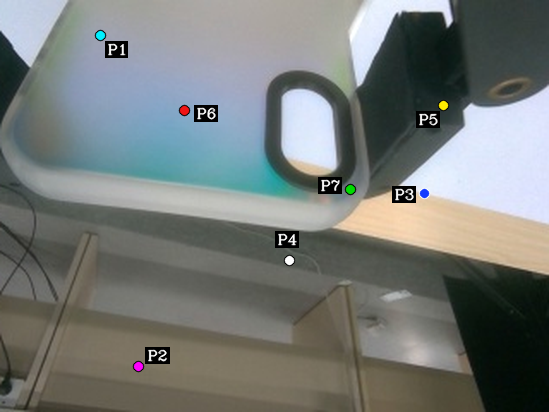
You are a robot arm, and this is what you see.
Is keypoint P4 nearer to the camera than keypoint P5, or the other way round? Keypoint P5
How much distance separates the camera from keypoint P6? Around 77 millimetres
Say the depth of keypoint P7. Around 76 millimetres
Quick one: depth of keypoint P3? Around 354 millimetres
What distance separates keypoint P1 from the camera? Around 83 millimetres
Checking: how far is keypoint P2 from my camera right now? Around 1290 millimetres
